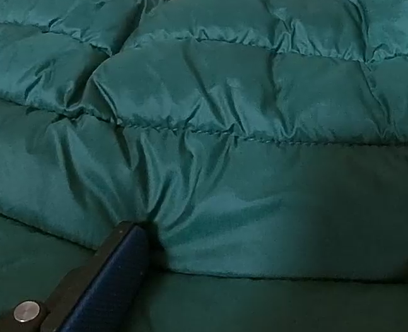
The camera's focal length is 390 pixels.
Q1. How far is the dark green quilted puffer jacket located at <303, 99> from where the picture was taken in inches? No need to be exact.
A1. The camera is 5 in from the dark green quilted puffer jacket located at <303, 99>.

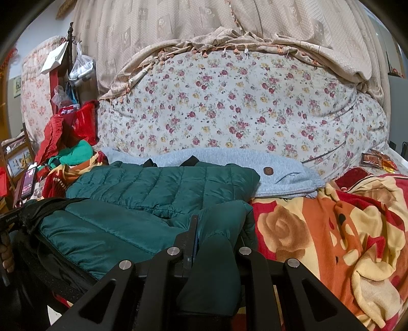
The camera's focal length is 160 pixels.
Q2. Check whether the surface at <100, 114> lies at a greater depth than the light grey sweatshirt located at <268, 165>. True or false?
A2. true

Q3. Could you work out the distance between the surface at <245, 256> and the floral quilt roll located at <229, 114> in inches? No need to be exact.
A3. Around 20 in, point to point.

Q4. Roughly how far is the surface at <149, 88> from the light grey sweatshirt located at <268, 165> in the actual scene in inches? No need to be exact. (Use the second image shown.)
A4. That's roughly 23 in.

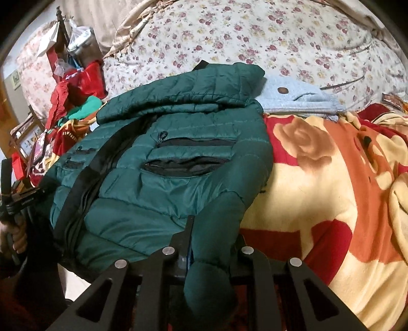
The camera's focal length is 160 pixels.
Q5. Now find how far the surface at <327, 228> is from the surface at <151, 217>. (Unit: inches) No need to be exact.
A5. I'd say 7 in.

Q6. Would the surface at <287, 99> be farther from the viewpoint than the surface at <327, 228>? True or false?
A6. true

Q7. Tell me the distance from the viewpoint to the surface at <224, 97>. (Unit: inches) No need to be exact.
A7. Close to 11 in.

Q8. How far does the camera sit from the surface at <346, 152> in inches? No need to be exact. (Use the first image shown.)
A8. Around 4 in.

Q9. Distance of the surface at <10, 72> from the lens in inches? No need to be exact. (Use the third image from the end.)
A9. Maybe 6 in.

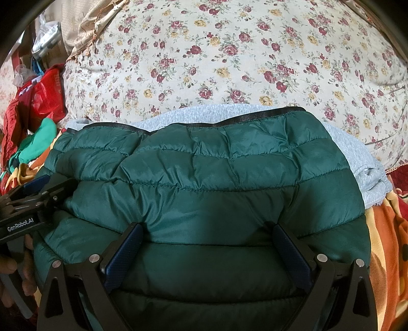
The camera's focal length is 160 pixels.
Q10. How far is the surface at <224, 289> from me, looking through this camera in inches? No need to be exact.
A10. 3 in from the camera.

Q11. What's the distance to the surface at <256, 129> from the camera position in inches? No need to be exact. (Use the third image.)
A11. Approximately 8 in.

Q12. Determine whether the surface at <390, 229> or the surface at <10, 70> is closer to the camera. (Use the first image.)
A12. The surface at <390, 229>.

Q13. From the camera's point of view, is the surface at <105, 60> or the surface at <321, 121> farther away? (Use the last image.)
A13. The surface at <105, 60> lies farther out.

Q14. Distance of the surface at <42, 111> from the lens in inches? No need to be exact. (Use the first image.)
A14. 6 in.

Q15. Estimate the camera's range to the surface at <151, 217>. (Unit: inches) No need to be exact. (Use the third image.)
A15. Approximately 6 in.

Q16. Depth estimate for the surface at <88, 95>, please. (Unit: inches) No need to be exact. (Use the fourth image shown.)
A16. Roughly 14 in from the viewpoint.

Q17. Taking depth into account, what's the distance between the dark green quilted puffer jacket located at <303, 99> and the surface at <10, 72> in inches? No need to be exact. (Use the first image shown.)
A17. They're about 5 in apart.

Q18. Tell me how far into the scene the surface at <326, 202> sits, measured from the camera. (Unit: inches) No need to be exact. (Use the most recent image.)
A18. Depth: 4 in.

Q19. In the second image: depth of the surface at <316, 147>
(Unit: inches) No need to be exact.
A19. 17 in, roughly.

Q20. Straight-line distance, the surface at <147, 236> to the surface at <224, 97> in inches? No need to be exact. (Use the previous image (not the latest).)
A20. Just about 11 in.

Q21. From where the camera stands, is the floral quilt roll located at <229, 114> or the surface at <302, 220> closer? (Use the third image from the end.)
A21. The surface at <302, 220>, I think.

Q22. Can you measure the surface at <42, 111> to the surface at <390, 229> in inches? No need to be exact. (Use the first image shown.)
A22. I'd say 5 in.

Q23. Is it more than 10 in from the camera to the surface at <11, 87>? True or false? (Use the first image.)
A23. false

